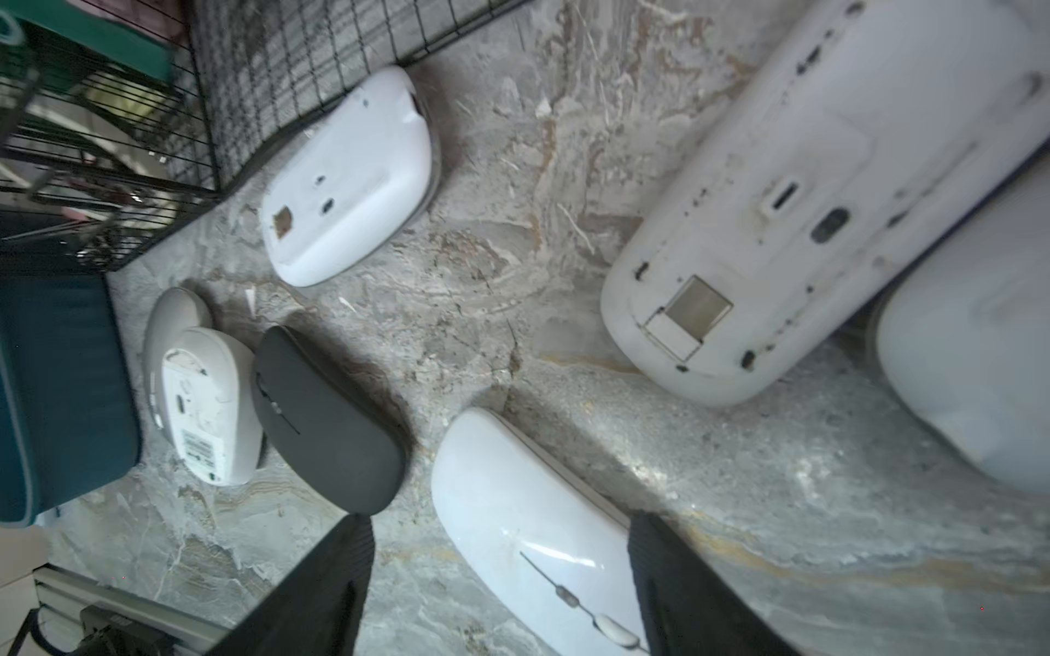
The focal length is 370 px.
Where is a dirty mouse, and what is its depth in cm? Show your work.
Location: (767, 227)
Edge pixels: (752, 80), (911, 261)
Size in the image = sqrt((911 - 752)^2 + (261 - 80)^2) = 241 px
Physical size: about 5.7 cm
Depth = focal length * physical size / size in the image = 370 * 5.7 / 241 = 8.8 cm
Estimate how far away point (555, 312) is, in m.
0.149
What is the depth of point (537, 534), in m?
0.143
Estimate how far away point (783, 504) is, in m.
0.120
